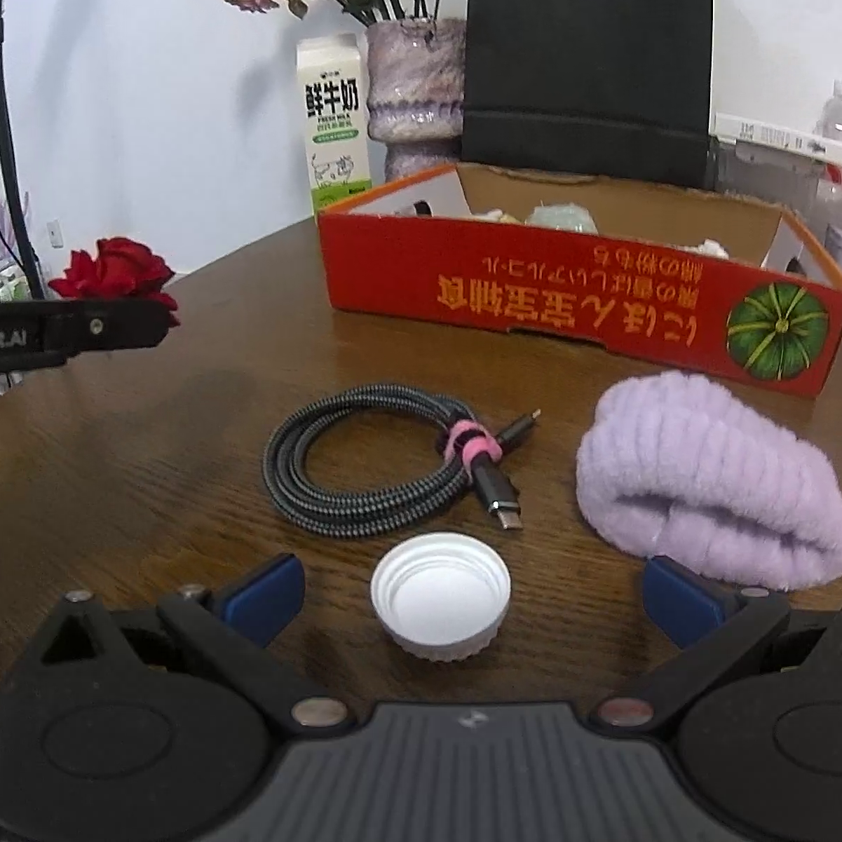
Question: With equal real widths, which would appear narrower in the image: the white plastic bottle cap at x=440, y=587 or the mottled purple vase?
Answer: the mottled purple vase

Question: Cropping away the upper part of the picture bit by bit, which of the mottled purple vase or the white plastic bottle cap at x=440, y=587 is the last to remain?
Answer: the white plastic bottle cap

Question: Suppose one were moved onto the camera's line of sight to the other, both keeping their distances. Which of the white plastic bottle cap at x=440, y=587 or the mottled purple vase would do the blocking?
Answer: the white plastic bottle cap

